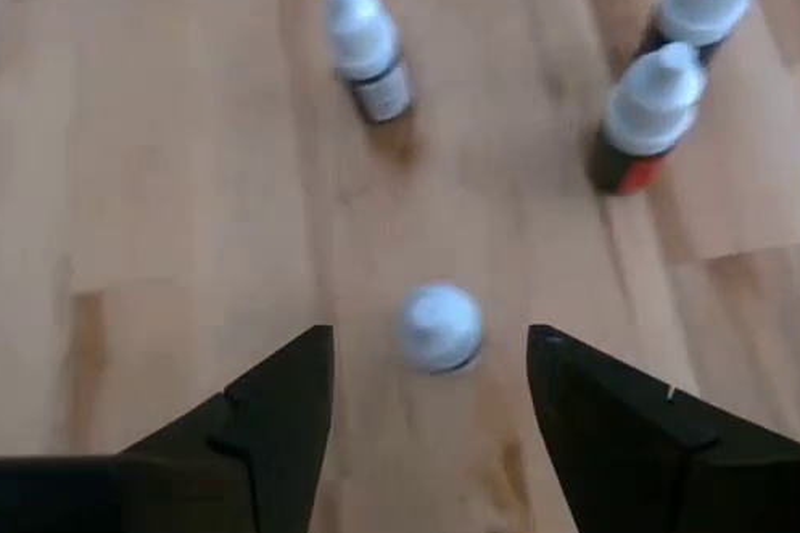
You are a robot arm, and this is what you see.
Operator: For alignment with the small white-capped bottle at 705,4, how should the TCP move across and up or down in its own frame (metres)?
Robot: It's 0.061 metres to the right and 0.068 metres up.
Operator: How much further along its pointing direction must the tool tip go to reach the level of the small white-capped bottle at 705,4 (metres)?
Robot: 0.030 metres from the fingertips.
